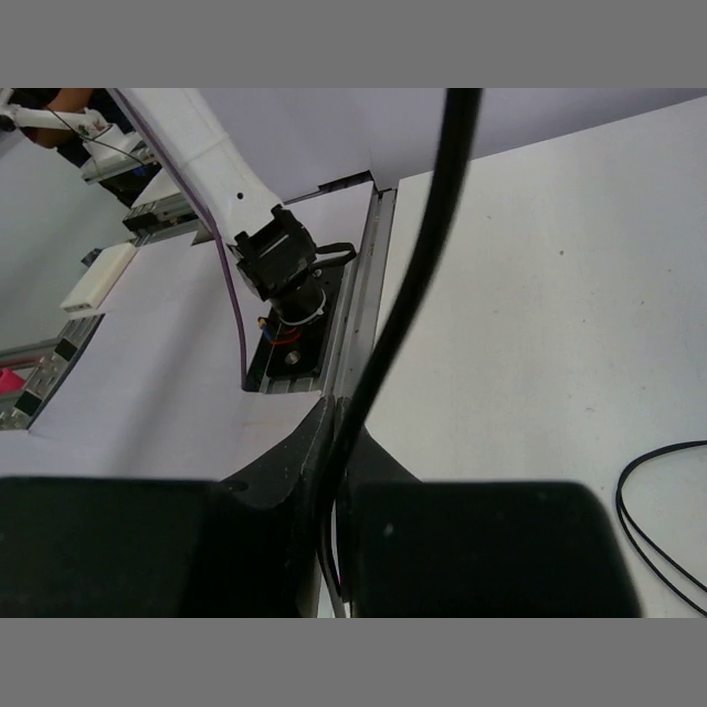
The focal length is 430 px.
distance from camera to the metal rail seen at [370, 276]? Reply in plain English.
Relative to the camera, the metal rail seen at [370, 276] sits at a depth of 58.4 cm.
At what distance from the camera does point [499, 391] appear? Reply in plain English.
The camera is separated from point [499, 391] by 39.7 cm.
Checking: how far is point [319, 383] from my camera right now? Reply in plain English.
Point [319, 383] appears at a camera distance of 48.8 cm.
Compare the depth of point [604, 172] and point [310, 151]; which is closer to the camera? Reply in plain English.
For point [604, 172] versus point [310, 151], closer to the camera is point [604, 172].
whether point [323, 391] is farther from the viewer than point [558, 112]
No
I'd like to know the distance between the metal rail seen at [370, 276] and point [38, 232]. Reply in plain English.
The distance separating the metal rail seen at [370, 276] and point [38, 232] is roughly 219.7 cm.
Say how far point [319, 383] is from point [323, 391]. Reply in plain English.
Between point [319, 383] and point [323, 391], the distance is 1.4 cm.
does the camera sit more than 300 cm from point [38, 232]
No
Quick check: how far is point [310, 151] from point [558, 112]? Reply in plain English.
Going straight from point [310, 151] to point [558, 112] covers 38.3 cm.
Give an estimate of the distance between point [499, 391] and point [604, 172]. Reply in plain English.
Point [499, 391] and point [604, 172] sit about 34.3 cm from each other.
